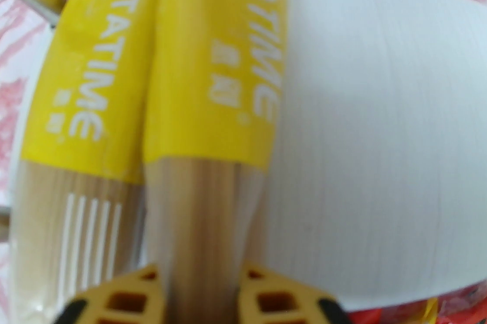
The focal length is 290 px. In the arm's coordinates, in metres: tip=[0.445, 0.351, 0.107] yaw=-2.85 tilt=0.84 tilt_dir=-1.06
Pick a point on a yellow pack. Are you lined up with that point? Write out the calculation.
Yellow pack: pixel (84, 126)
Going straight down, the gripper lands at: (209, 278)
Offset right in the picture ≈ -0.058 m
Offset up in the picture ≈ 0.061 m
Picture right, in the arm's axes = (cos(yaw), sin(yaw)) = (cos(-2.85), sin(-2.85)) = (-0.958, -0.287)
Picture up, in the arm's axes = (-sin(yaw), cos(yaw)) = (0.287, -0.958)
Move = offset right * picture right + offset up * picture up = -0.058 * (-0.958, -0.287) + 0.061 * (0.287, -0.958) = (0.073, -0.042) m
Target = tip + move = (0.445, 0.351) + (0.073, -0.042) = (0.518, 0.309) m
Distance to move = sqrt(0.073^2 + (-0.042)^2) = 0.084 m
Lined up (within 0.02 m)? 0.084 >= 0.02, so no
